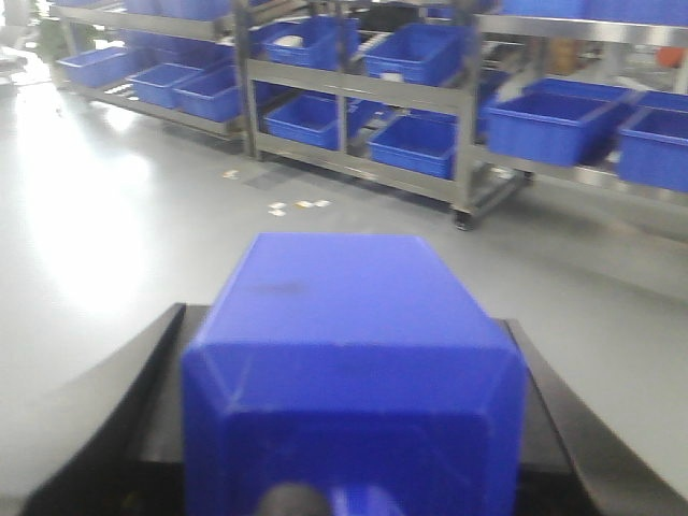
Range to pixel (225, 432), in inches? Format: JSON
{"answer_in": 2.6}

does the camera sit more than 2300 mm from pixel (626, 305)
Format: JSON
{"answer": false}

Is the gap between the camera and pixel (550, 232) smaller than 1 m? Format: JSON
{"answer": false}

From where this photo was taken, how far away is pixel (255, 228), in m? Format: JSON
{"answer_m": 2.410}

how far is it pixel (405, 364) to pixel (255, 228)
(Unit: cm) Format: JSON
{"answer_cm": 236.2}

